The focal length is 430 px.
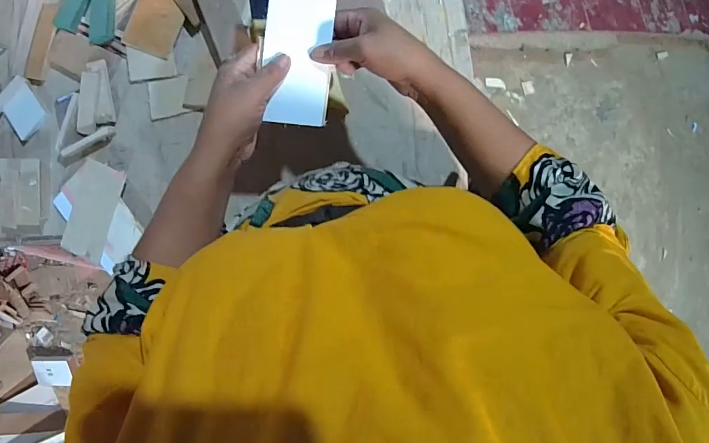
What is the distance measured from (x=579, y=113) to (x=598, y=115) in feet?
0.354

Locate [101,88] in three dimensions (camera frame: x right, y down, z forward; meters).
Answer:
(-0.343, -0.182, 0.490)

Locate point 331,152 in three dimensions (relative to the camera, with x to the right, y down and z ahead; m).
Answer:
(-0.030, -0.093, 0.573)

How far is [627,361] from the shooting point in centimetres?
18.5

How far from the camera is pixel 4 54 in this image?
0.485 m

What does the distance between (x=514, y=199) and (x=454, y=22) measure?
0.321 metres

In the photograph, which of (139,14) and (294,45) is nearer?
(294,45)

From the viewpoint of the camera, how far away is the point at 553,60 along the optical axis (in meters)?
1.272

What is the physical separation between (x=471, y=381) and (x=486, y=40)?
121.5 cm

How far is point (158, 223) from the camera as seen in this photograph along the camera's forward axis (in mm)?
352

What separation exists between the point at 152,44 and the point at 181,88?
7.6cm

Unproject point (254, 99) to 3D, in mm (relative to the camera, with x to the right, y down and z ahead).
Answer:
(-87, -108, 359)

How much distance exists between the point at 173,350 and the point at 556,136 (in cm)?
141.0

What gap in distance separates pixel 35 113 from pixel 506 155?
638 millimetres

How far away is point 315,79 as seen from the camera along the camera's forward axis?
39.3 centimetres

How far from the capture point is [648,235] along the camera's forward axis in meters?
1.456

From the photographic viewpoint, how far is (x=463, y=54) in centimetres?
56.8

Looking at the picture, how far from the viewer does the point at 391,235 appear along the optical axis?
0.280 metres

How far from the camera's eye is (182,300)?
259 mm
